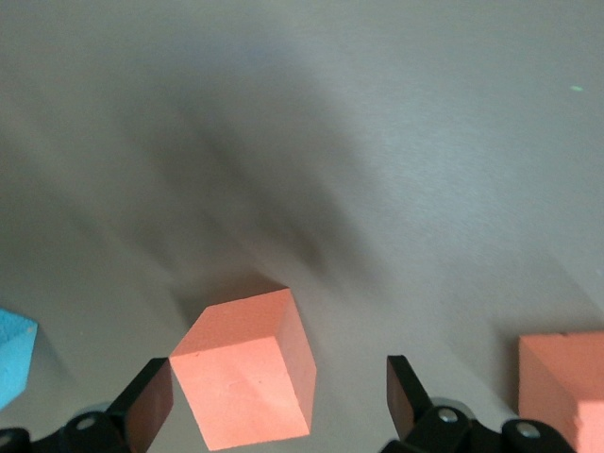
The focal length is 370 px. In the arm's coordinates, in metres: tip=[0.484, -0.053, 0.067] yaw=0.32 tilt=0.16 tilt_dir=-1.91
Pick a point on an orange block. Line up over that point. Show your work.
Orange block: at (243, 367)
Where the gripper would land: (288, 325)
Gap right in the image ≈ -0.021 m
Gap up in the image ≈ -0.014 m
Image right, in the arm's axes = (cos(yaw), sin(yaw)) = (cos(0.32), sin(0.32)) = (0.949, 0.315)
Image up, in the arm's axes = (-sin(yaw), cos(yaw)) = (-0.315, 0.949)
Move = gap right × image right + gap up × image up = -0.021 × (0.949, 0.315) + (-0.014) × (-0.315, 0.949) = (-0.016, -0.020) m
Target = tip + move = (0.484, -0.053) + (-0.016, -0.020) = (0.468, -0.073) m
Length of the move = √((-0.016)² + (-0.020)²) = 0.026 m
Already lined up (within 0.02 m)? 0.026 ≥ 0.02, so no
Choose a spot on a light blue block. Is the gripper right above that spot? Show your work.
Light blue block: at (17, 329)
Where the gripper would land: (288, 325)
Gap right in the image ≈ -0.195 m
Gap up in the image ≈ -0.028 m
Image right, in the arm's axes = (cos(yaw), sin(yaw)) = (cos(0.32), sin(0.32)) = (0.949, 0.315)
Image up, in the arm's axes = (-sin(yaw), cos(yaw)) = (-0.315, 0.949)
Move = gap right × image right + gap up × image up = -0.195 × (0.949, 0.315) + (-0.028) × (-0.315, 0.949) = (-0.176, -0.088) m
Target = tip + move = (0.484, -0.053) + (-0.176, -0.088) = (0.308, -0.141) m
Length of the move = √((-0.176)² + (-0.088)²) = 0.197 m
Lined up (within 0.02 m)? 0.197 ≥ 0.02, so no
